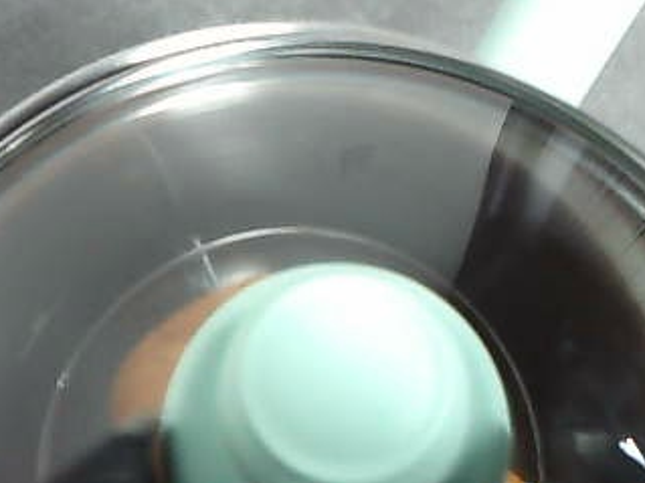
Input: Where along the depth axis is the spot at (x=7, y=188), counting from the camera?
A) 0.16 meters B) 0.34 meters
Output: A
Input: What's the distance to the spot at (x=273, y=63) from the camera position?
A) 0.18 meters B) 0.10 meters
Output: A
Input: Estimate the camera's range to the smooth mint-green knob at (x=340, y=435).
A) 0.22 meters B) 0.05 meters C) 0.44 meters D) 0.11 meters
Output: D
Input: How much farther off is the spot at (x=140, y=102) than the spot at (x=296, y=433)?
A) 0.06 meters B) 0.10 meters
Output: A
